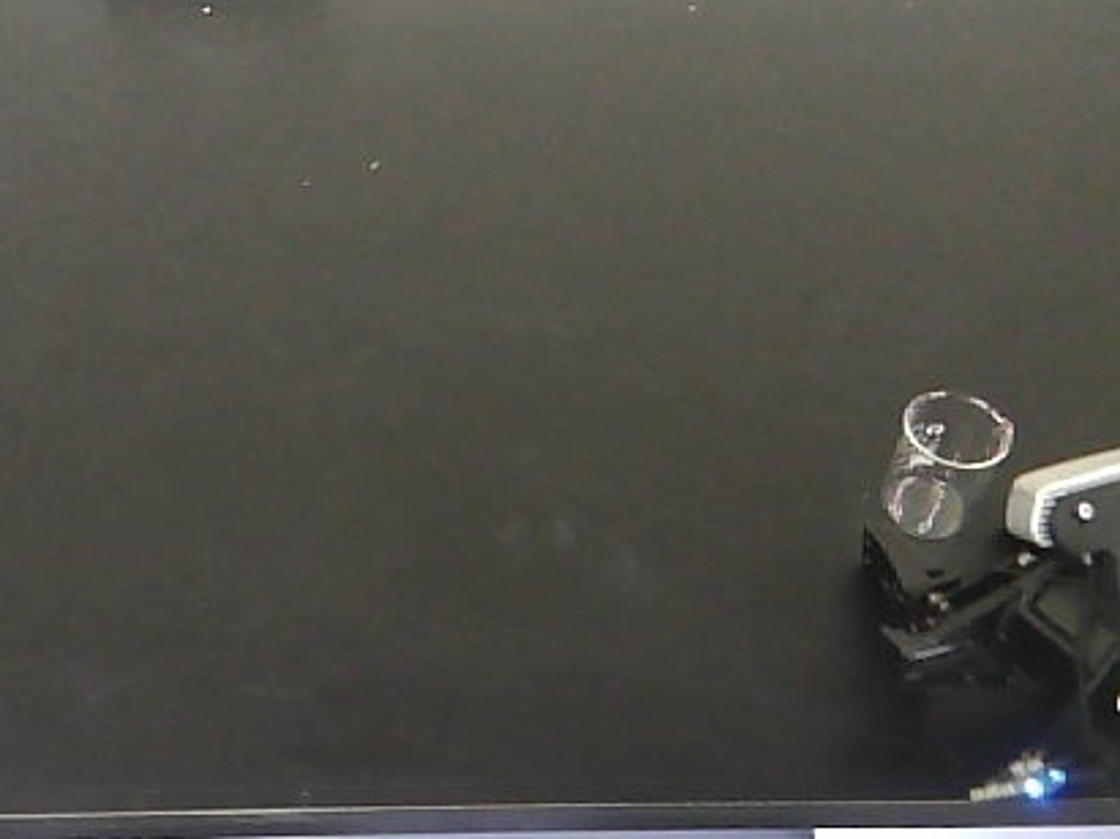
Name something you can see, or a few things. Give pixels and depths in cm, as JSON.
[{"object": "small clear glass beaker", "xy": [946, 437], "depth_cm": 65.2}]
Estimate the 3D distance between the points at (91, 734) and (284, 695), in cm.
8.4
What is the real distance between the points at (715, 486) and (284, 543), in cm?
21.3
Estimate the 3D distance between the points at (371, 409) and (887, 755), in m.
0.312
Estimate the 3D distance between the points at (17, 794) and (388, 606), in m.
0.180
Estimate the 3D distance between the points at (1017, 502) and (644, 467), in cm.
20.9
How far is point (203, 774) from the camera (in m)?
0.567
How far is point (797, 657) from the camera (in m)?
0.605
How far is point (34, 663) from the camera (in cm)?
60.7
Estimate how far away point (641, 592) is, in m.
0.631
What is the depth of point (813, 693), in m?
0.599
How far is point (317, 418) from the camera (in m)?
0.702
